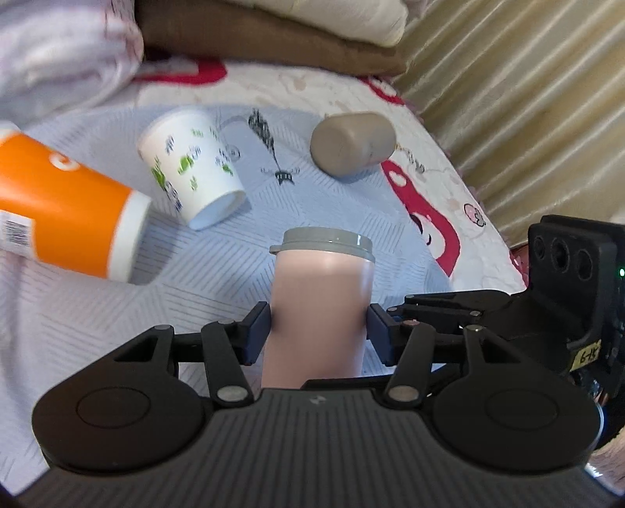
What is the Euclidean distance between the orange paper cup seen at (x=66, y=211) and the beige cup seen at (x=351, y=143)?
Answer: 273 mm
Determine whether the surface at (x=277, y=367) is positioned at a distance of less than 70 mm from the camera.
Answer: no
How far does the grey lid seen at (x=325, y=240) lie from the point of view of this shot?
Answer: 131 mm
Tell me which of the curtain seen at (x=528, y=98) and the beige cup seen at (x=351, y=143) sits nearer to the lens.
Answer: the beige cup
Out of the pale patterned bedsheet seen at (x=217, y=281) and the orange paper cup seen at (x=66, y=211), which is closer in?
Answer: the orange paper cup
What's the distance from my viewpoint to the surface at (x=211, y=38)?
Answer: 334 mm
